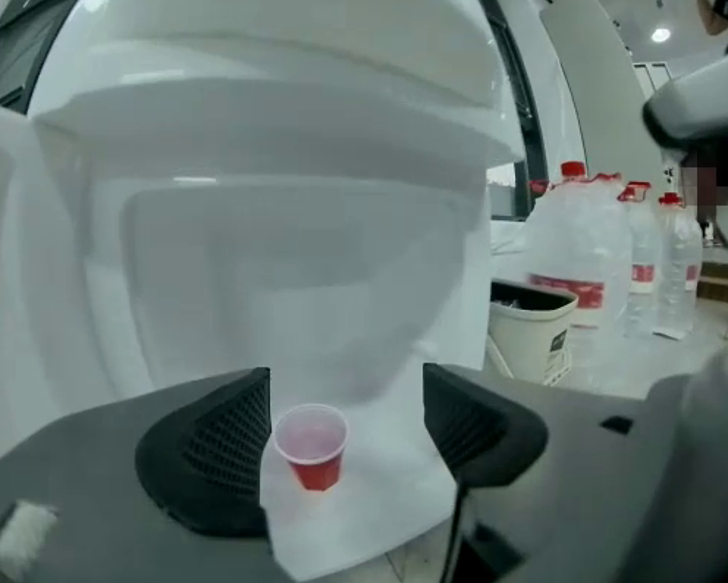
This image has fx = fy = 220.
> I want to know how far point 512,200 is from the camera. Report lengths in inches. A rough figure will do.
47 in from the camera.
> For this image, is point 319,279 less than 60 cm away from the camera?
Yes.
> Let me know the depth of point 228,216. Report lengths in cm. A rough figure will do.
Looks like 22 cm.
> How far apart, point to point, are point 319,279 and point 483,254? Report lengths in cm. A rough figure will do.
About 20 cm.
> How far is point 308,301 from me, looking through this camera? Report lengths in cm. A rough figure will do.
Maybe 29 cm.
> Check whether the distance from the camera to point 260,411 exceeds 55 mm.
Yes.
